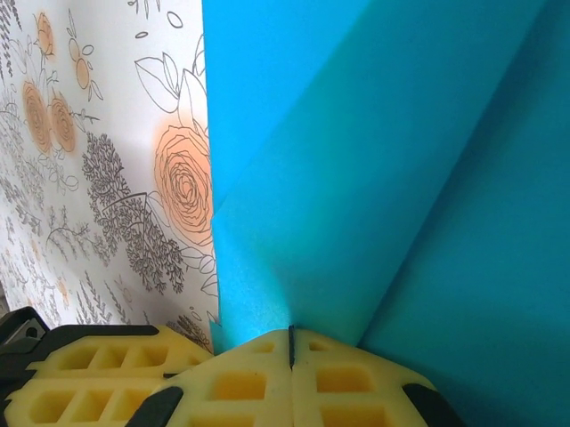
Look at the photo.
So is the surface at (184, 63) further from the camera than 2.8 inches, would you say?
Yes
I'd like to know the distance between the surface at (250, 401) and the surface at (240, 311). Use inches.
About 2 inches
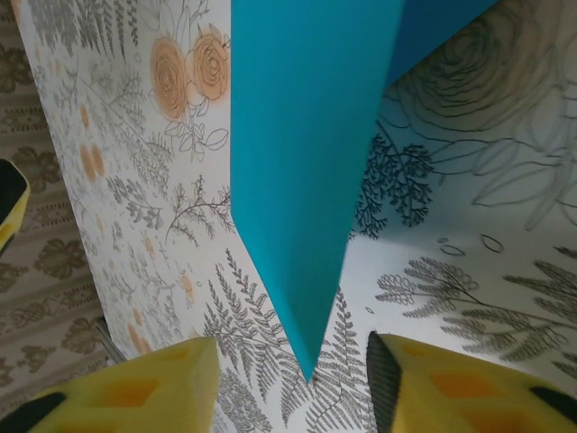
So is the surface at (231, 396) further from the camera than 12 inches, would you say?
No
I'd like to know the distance between the surface at (32, 278) and the surface at (457, 136). Use inches.
About 25 inches
